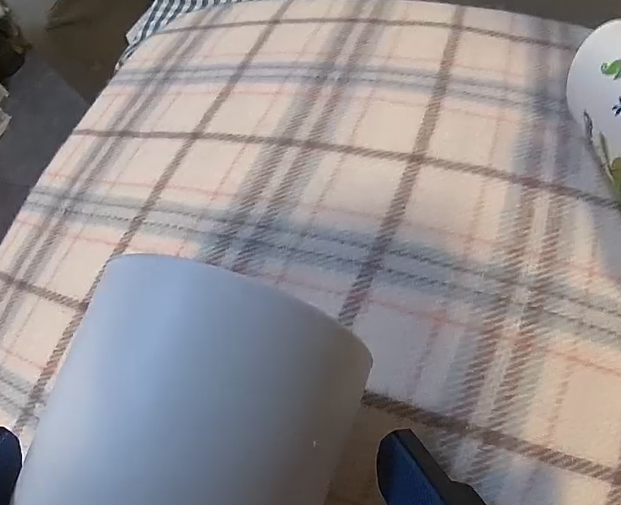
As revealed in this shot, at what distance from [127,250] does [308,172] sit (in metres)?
0.08

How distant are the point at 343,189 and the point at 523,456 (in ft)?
0.37

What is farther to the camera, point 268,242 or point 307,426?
point 268,242

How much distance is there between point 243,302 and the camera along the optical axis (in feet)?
0.27

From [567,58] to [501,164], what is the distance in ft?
0.28

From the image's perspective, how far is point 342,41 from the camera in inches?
8.82

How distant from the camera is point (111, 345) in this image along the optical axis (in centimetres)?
8.1

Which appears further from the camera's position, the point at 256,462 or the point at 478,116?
the point at 478,116

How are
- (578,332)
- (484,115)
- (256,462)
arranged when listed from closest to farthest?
1. (256,462)
2. (578,332)
3. (484,115)

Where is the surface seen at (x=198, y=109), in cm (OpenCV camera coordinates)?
(-5.2, -7.1, 21.9)

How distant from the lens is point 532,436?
119 millimetres

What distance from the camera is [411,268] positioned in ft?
0.51

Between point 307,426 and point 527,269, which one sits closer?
point 307,426

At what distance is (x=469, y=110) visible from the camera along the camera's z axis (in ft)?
0.61

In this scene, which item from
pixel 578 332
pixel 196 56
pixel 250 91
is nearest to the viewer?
pixel 578 332

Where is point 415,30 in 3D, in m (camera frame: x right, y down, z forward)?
(0.059, -0.113, 0.218)

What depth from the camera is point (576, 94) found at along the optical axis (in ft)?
0.50

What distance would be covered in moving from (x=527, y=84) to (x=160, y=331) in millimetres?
190

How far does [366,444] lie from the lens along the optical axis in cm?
12.8

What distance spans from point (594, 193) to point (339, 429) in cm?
13.5

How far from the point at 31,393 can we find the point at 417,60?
0.23 m

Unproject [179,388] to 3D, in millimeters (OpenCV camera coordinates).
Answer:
(-22, 23, 75)

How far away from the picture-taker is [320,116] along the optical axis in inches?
7.81
